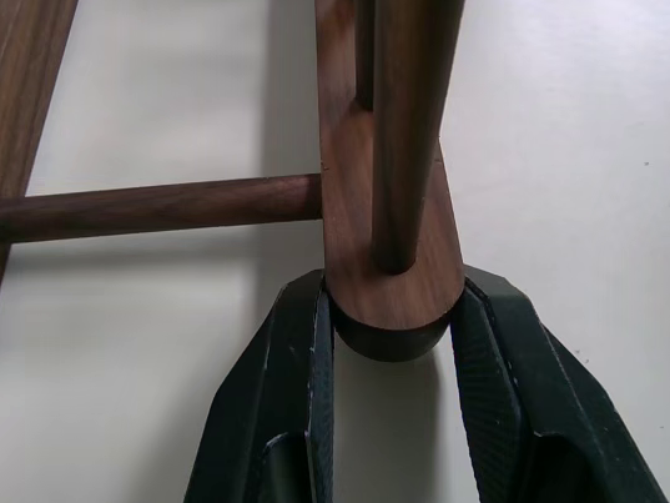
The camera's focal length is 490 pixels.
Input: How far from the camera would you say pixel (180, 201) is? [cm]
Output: 10.4
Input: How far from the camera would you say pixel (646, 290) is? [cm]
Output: 11.3
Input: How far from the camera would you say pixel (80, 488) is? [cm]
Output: 9.6
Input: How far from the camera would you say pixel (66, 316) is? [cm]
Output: 11.1
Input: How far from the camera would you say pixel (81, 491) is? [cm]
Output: 9.6
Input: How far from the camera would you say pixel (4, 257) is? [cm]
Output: 11.6
